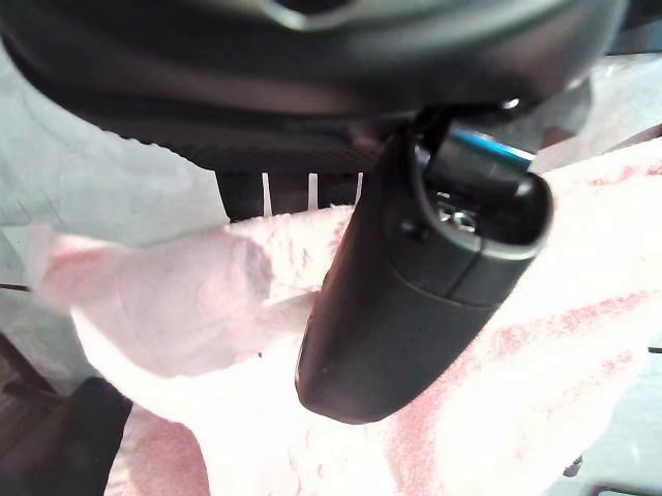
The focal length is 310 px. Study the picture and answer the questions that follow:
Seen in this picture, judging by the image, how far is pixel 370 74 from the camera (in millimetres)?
47

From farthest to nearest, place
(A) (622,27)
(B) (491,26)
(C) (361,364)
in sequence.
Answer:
(A) (622,27)
(C) (361,364)
(B) (491,26)

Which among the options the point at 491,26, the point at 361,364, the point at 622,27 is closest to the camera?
the point at 491,26

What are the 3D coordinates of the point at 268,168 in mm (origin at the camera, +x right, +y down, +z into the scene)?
(-16, -22, 78)

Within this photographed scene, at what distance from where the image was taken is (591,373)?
0.157 meters

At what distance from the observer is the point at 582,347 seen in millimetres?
156

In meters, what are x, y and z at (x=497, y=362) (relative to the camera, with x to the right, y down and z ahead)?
(0.084, 0.053, 0.159)

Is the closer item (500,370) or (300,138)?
(300,138)

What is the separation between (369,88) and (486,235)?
0.030 m

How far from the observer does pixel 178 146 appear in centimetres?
6.4

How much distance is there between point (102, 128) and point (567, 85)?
7.9 cm

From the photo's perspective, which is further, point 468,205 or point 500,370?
point 500,370

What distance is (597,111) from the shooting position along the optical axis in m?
0.158

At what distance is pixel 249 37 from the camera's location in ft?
0.135

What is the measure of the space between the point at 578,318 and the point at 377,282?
0.148m

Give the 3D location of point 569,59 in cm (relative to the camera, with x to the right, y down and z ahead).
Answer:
(3.2, -2.7, 4.1)

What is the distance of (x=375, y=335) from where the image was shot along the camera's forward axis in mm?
67

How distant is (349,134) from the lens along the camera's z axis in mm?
60

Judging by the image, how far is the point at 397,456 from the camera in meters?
0.171

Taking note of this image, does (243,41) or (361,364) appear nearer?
(243,41)
